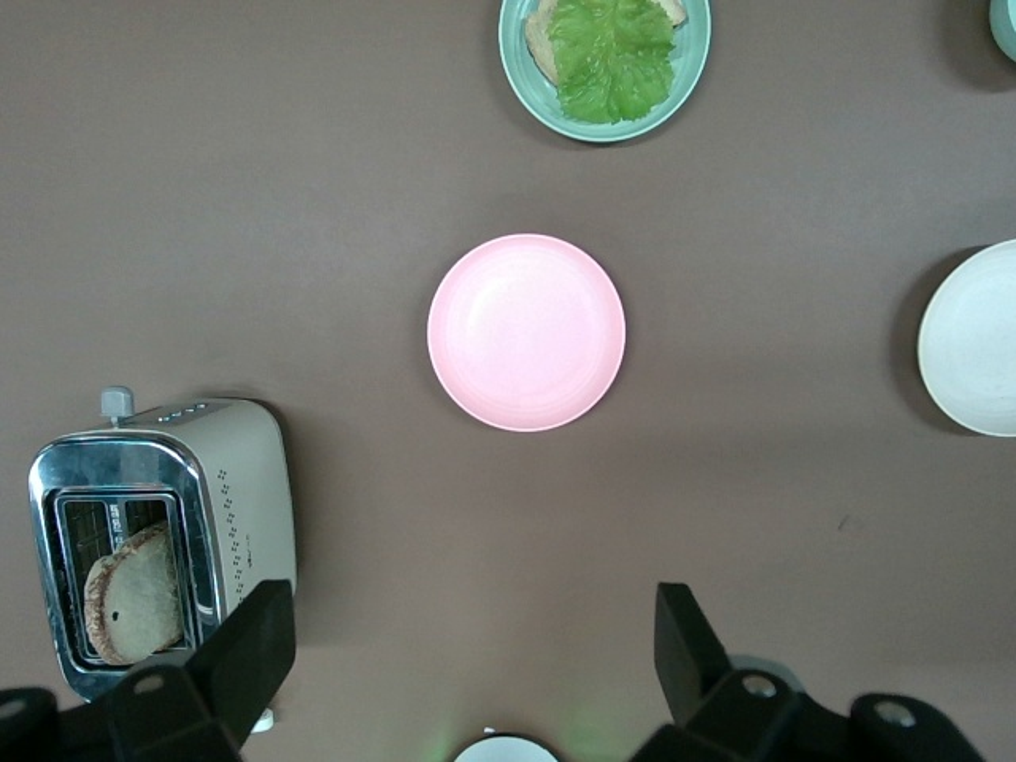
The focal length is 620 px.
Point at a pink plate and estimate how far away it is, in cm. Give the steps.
Pixel: (527, 316)
Edge pixels: (427, 332), (624, 332)
Span in the image = 624 - 427 = 197 px
True span ≈ 19.9 cm
Depth = focal length * true span / span in the image = 620 * 19.9 / 197 = 62.6 cm
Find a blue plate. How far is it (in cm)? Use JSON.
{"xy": [531, 86], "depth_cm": 59.6}
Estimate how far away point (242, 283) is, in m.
0.642
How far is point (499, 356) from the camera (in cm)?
64.1
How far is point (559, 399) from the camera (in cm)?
64.0
